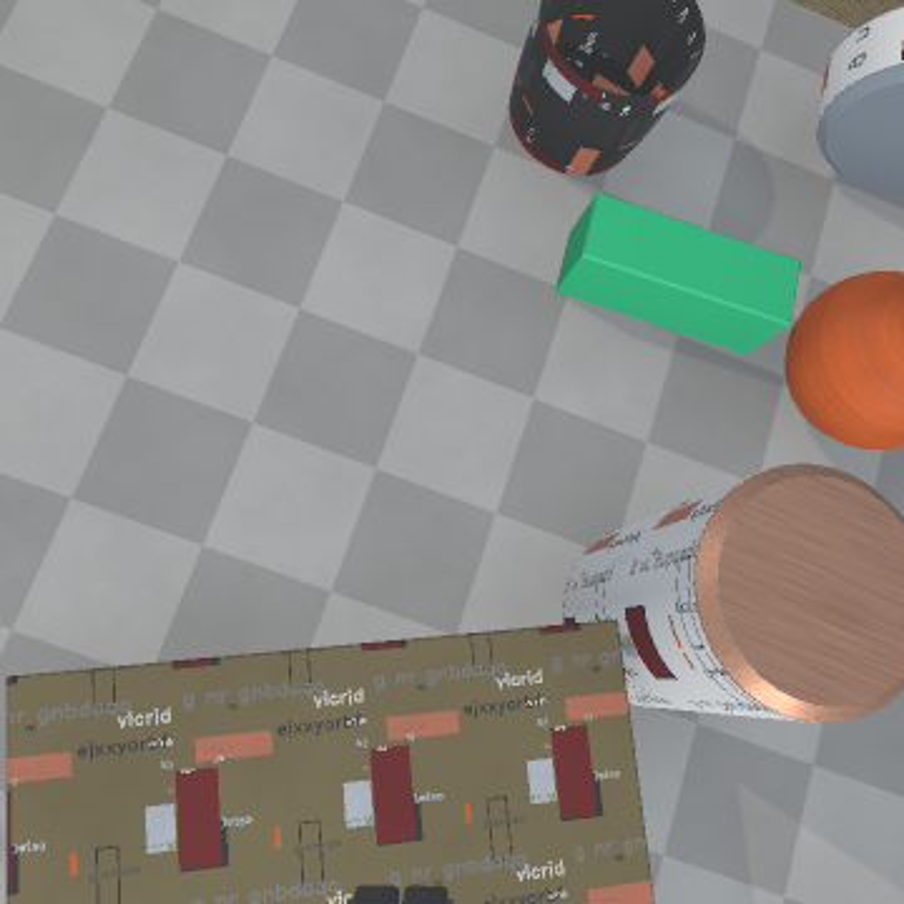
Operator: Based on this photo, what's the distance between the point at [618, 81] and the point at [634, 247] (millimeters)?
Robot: 92 mm
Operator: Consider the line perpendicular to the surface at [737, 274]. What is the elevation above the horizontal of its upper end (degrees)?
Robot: 90 deg
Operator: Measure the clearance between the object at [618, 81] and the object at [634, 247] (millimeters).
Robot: 23 mm
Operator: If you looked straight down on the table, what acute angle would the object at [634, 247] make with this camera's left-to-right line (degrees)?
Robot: 15 deg
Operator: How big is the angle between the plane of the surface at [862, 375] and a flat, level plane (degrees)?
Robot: 51 deg
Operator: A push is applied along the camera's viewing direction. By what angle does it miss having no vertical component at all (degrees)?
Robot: 74 deg
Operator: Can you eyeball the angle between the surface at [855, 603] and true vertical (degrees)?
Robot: 90 deg
